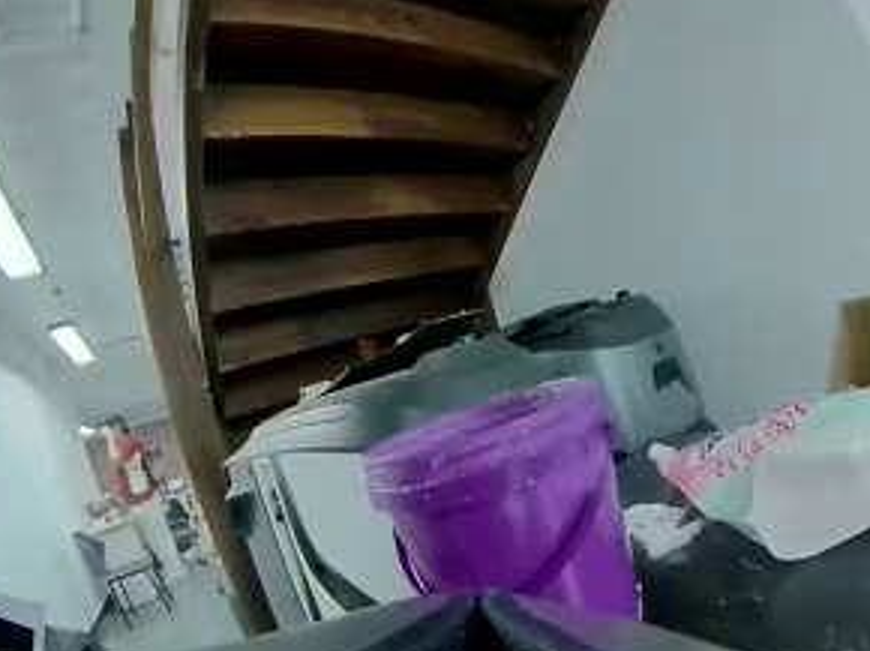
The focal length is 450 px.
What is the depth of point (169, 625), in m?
2.569
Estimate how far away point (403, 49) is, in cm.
106.9
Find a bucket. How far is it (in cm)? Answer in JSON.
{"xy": [499, 496], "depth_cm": 22.8}
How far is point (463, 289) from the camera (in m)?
2.124
